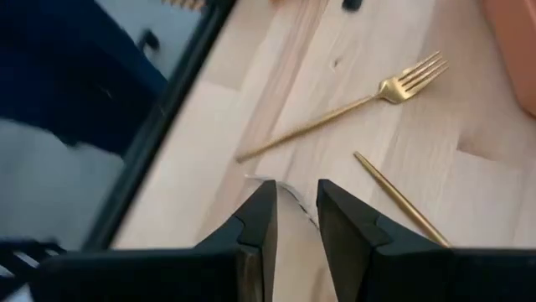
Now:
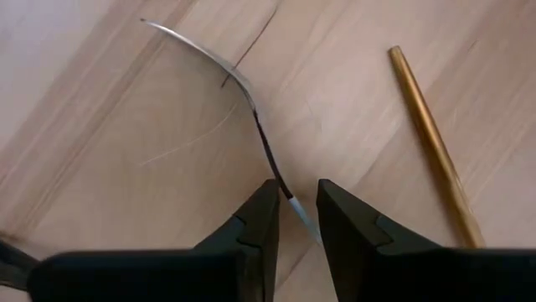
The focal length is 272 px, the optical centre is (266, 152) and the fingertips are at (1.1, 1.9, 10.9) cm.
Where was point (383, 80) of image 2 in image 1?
[356, 169]
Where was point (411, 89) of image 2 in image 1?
[371, 169]
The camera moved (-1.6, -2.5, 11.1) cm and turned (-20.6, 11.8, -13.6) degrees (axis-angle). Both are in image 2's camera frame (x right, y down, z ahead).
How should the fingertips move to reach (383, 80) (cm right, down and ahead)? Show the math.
In image 1: (356, 169)
Lens distortion: small
With the camera's turn undone = (356, 169) rotated by (20.6, -11.8, 13.6) degrees = (304, 85)
Shift in x = 304 - 383 = -79 px
Pixels from centre = 304 - 266 = 38 px
Depth = (focal length · move right - pixels from centre · move ahead) / shift = (272 · (-1.6) - 38 · 11.1) / (-79) = (-435.2 - 421.8) / (-79) = -857 / (-79) = 10.8 cm
Right of the camera = (x - centre x) · depth / focal length = (383 - 266) · 10.8 / 272 = 4.6 cm
Down from the camera = (y - centre y) · depth / focal length = (80 - 152) · 10.8 / 272 = -2.9 cm
Offset = (right, down, depth) - fingertips = (4.6, -2.9, 10.8) - (1.1, 1.9, 10.9) = (3.5, -4.8, -0.1) cm
If I closed now, would that point be between the fingertips? no
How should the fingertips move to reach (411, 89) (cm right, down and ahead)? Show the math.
In image 1: (371, 169)
Lens distortion: small
With the camera's turn undone = (371, 169) rotated by (20.6, -11.8, 13.6) degrees = (317, 89)
Shift in x = 317 - 411 = -94 px
Pixels from centre = 317 - 266 = 51 px
Depth = (focal length · move right - pixels from centre · move ahead) / shift = (272 · (-1.6) - 51 · 11.1) / (-94) = (-435.2 - 566.1) / (-94) = -1001.3 / (-94) = 10.7 cm
Right of the camera = (x - centre x) · depth / focal length = (411 - 266) · 10.7 / 272 = 5.7 cm
Down from the camera = (y - centre y) · depth / focal length = (89 - 152) · 10.7 / 272 = -2.5 cm
Offset = (right, down, depth) - fingertips = (5.7, -2.5, 10.7) - (1.1, 1.9, 10.9) = (4.6, -4.4, -0.2) cm
If I closed now, would that point be between the fingertips? no
